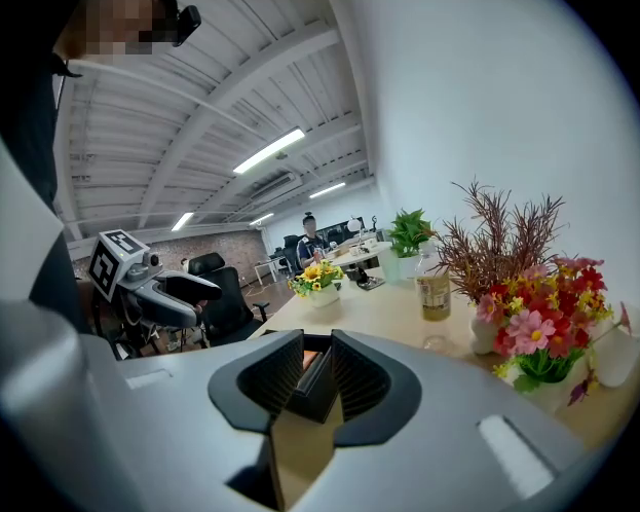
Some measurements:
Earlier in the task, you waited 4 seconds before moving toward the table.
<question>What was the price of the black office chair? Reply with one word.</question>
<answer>Unknown</answer>
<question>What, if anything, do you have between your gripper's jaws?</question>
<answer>A dark, box-like object is visible between the jaws, but it isn't clear whether they are touching it.</answer>
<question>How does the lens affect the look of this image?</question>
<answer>The wide-angle lens bends straight lines and leaves the corners of the image dark.</answer>
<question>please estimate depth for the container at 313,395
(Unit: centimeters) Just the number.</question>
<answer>17</answer>
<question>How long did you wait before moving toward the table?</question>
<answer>You said the wait was 4 seconds.</answer>
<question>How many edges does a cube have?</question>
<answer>A cube has 12 edges.</answer>
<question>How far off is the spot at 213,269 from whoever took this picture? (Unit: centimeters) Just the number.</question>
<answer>129</answer>
